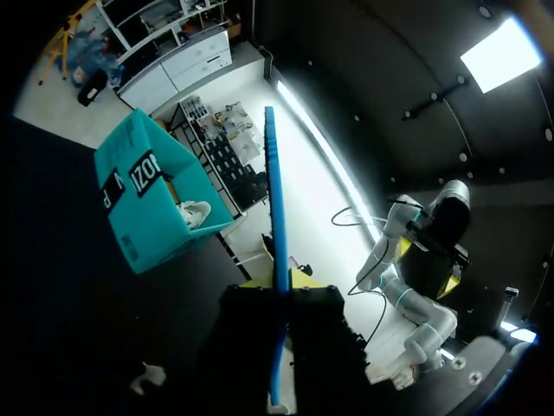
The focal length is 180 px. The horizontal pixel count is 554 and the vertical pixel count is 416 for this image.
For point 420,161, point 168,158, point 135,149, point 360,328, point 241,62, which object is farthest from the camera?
point 360,328

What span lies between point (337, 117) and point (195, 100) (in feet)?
9.053

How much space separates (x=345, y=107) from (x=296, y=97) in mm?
958

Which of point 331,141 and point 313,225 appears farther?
point 313,225

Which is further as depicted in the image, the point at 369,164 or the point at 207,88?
the point at 369,164

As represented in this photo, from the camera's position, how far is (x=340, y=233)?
10.492 feet

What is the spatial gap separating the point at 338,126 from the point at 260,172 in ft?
5.896

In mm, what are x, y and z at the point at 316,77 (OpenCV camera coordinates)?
(725, -2540, 2978)

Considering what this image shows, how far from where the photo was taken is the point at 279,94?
3283mm

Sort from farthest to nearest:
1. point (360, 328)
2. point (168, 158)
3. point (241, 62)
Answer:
point (360, 328), point (241, 62), point (168, 158)

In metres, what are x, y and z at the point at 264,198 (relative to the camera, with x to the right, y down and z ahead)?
(-0.246, -0.096, 2.841)

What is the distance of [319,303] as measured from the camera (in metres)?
0.066

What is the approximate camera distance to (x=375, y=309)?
318.1cm

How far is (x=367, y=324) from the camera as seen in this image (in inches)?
124.43

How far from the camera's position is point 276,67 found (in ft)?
9.691

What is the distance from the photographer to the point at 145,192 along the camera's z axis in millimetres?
236

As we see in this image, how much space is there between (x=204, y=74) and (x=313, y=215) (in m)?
3.195

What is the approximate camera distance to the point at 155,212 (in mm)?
238

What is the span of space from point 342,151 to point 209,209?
10.192 ft

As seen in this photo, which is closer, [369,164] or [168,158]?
[168,158]

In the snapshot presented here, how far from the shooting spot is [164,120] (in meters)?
2.597

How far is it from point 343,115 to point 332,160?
104.5 centimetres

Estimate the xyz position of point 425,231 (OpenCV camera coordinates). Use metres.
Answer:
(0.251, 0.048, 0.239)
